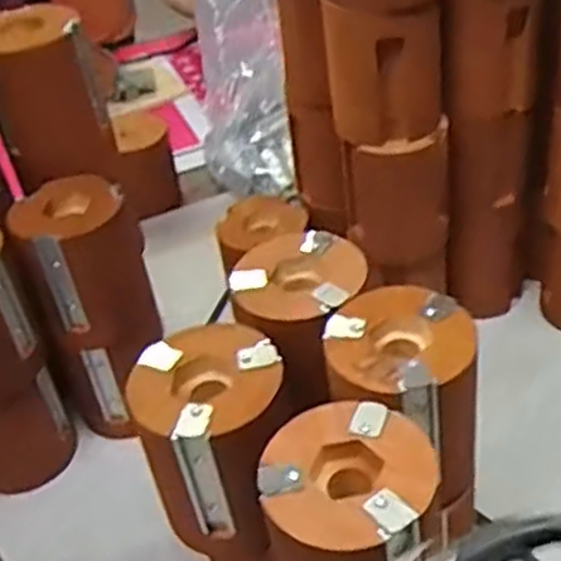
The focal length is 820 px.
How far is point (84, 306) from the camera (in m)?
0.588
